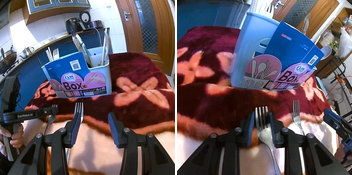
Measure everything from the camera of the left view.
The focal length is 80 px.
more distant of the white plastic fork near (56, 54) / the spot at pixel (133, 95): the white plastic fork near (56, 54)
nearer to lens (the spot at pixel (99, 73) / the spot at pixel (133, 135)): the spot at pixel (133, 135)
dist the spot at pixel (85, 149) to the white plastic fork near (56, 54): 10.8 inches
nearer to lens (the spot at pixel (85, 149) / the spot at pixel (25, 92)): the spot at pixel (85, 149)
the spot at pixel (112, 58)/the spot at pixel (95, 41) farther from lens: the spot at pixel (95, 41)
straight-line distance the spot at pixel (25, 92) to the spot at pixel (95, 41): 40.8 inches
